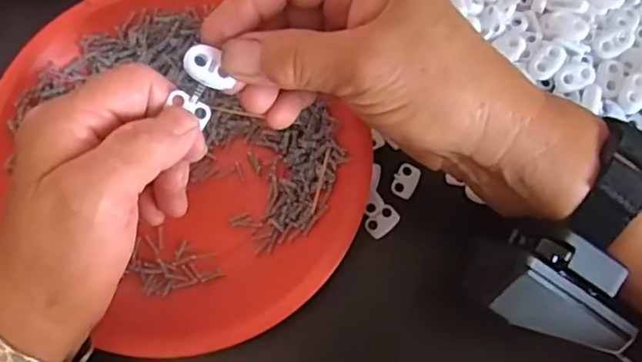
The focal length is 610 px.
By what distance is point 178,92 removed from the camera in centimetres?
24.9

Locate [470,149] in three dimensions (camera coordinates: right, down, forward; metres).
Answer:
(0.058, -0.012, 0.234)

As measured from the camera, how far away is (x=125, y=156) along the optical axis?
21.9cm

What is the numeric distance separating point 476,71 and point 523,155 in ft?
0.121

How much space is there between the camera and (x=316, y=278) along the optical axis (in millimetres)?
293

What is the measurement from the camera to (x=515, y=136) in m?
0.229

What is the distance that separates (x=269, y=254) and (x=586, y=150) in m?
0.162

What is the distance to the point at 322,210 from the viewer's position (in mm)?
312

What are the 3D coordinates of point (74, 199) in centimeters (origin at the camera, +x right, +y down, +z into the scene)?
(-8.4, 0.6, 20.7)

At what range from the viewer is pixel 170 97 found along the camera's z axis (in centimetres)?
24.9

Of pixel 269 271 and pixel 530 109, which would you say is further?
pixel 269 271

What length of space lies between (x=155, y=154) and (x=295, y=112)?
7.0 cm

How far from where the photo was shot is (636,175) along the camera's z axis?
230 millimetres

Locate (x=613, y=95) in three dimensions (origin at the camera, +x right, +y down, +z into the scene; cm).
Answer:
(16.2, -4.7, 33.5)

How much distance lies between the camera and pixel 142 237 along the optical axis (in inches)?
12.51

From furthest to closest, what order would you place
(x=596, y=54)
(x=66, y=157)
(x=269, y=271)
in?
(x=596, y=54), (x=269, y=271), (x=66, y=157)

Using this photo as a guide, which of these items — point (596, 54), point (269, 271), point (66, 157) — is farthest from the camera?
point (596, 54)

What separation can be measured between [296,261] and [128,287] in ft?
0.287

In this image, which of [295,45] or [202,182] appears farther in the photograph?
[202,182]

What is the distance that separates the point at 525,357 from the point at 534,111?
18.5cm

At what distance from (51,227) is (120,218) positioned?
2.3 centimetres

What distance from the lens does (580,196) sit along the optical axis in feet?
0.767
